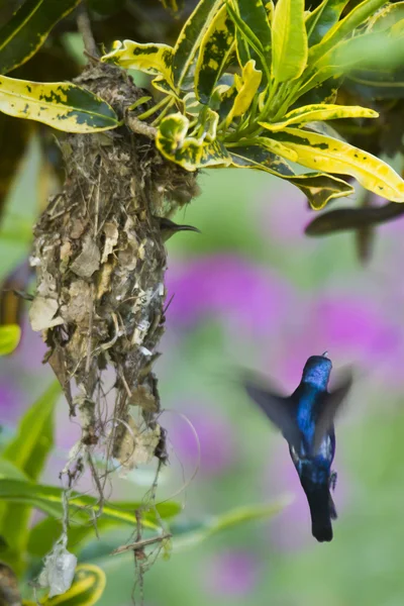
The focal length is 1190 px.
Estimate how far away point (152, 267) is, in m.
0.59
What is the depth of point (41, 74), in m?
0.85
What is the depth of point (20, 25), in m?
0.64
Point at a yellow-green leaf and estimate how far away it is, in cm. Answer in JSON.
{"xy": [284, 171], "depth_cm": 57.4}
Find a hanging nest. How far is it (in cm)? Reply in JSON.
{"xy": [109, 276], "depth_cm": 57.7}
